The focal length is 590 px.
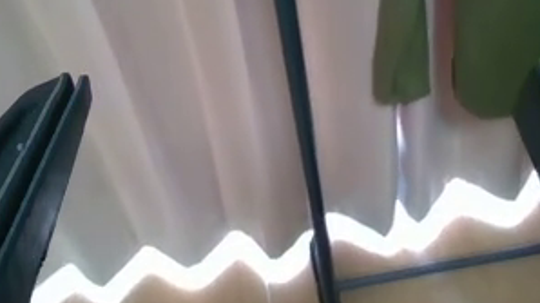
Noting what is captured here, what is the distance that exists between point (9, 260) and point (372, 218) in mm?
1108

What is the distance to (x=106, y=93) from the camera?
0.866 meters

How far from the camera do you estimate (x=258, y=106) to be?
93.2cm

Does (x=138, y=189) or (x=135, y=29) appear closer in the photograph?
(x=135, y=29)

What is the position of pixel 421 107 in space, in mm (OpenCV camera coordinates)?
(237, -70, 948)

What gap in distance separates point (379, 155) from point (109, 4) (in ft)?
1.735

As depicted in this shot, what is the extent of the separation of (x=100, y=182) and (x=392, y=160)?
510 mm

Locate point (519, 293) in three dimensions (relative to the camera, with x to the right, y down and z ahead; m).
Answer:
(0.438, 0.248, 1.081)

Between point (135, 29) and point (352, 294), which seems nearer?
point (135, 29)

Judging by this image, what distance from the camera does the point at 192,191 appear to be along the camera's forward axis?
1.070 metres

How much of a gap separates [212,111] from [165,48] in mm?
158

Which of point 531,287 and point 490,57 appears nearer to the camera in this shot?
point 490,57

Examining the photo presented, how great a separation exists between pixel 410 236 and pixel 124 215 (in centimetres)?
55.1

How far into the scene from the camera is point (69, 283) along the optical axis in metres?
1.234

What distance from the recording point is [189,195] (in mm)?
1069

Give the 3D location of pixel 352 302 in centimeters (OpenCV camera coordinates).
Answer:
(15.0, 27.4, 112.0)

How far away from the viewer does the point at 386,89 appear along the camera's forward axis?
861 millimetres

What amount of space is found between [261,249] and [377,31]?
564 millimetres

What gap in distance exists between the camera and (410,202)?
1150 millimetres

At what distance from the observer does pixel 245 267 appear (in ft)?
3.993

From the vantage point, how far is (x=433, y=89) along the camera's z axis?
3.024 ft
